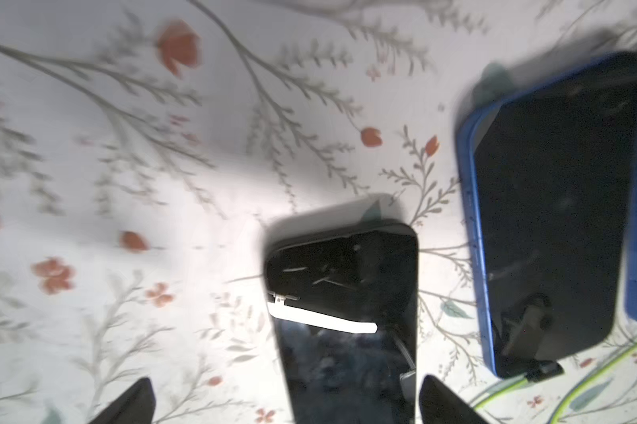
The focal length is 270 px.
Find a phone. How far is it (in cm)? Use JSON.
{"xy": [341, 277], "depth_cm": 12.4}
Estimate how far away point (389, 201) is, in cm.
12.3
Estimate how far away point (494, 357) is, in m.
0.150
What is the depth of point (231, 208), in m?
0.116
